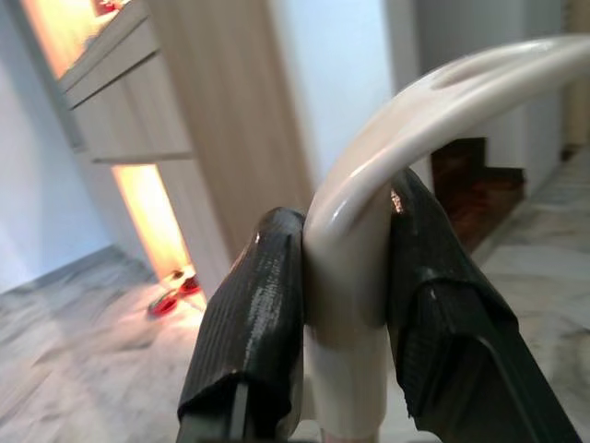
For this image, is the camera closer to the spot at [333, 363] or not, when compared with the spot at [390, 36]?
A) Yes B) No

A

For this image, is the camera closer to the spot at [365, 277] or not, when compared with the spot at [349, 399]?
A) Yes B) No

A

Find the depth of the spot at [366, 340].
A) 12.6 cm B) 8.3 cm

B

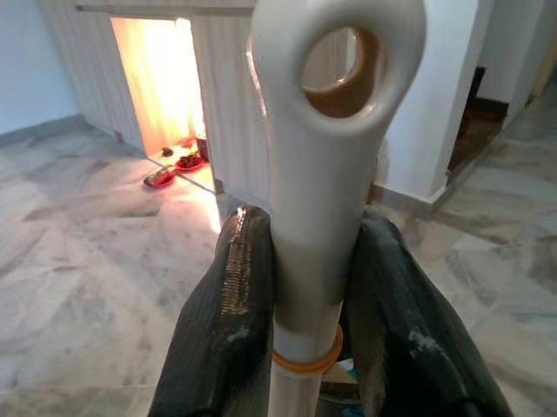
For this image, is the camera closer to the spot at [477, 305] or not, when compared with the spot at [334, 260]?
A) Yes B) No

B

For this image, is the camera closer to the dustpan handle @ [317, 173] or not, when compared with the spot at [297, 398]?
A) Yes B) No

A

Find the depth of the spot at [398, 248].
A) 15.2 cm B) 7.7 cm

B

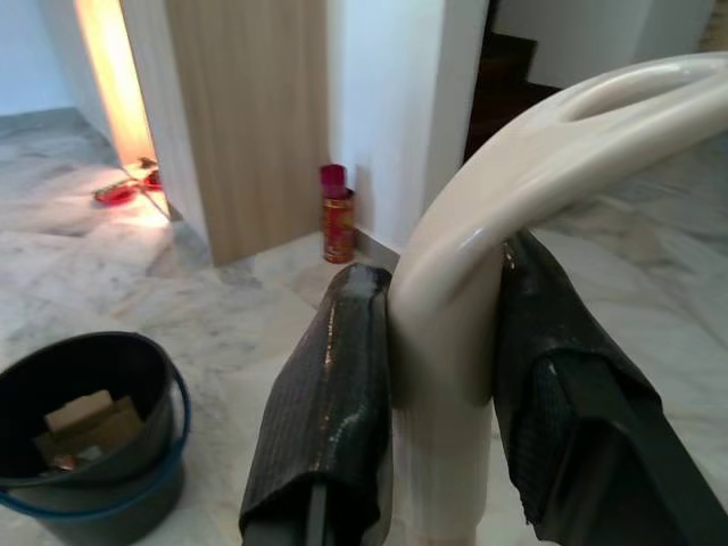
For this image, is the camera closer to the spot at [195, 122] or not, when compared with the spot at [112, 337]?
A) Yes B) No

B

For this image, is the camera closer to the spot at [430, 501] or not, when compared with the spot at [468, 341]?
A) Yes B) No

B

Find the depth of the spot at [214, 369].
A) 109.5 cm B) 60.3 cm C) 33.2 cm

A

